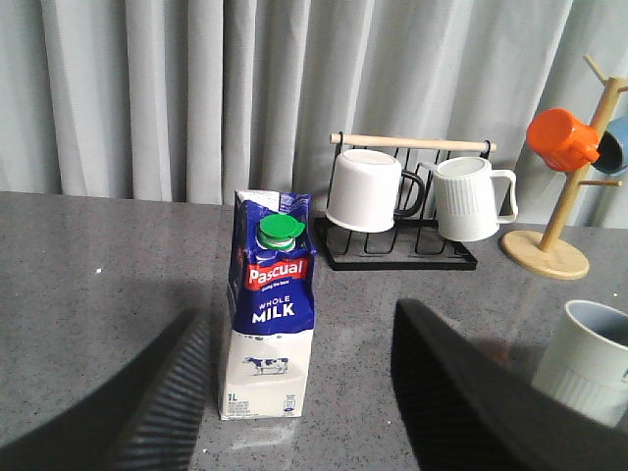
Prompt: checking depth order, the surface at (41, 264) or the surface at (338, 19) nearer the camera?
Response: surface at (41, 264)

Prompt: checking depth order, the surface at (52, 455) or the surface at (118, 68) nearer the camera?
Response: surface at (52, 455)

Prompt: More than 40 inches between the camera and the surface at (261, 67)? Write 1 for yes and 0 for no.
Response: 0

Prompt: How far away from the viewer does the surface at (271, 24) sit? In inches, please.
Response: 27.7

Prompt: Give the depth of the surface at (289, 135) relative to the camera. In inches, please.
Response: 30.5

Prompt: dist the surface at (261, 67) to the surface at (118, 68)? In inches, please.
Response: 8.2

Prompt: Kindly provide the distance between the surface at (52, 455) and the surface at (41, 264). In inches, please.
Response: 24.4

